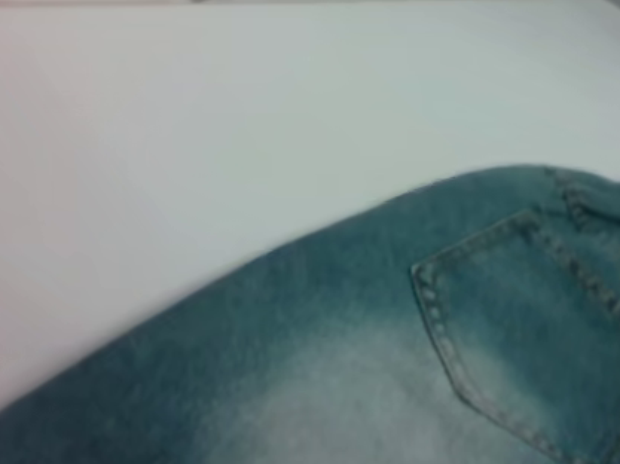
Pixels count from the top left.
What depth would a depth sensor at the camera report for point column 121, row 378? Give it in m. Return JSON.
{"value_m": 0.268}

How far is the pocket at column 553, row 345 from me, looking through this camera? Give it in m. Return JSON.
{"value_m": 0.382}

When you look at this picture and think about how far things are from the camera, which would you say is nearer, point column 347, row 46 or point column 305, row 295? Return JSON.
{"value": "point column 305, row 295"}

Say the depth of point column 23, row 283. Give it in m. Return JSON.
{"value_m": 0.281}

